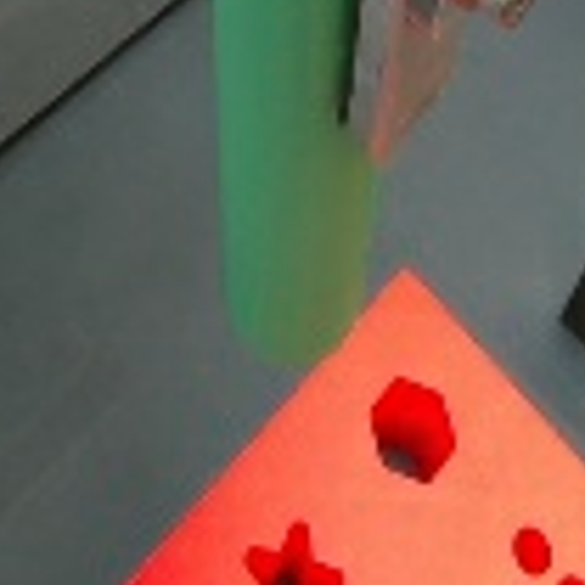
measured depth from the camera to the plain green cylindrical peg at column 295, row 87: 13.8 centimetres
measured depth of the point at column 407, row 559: 34.3 centimetres
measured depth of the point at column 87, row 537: 38.4 centimetres
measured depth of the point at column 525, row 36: 53.2 centimetres
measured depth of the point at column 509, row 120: 50.4 centimetres
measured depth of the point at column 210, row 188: 46.3 centimetres
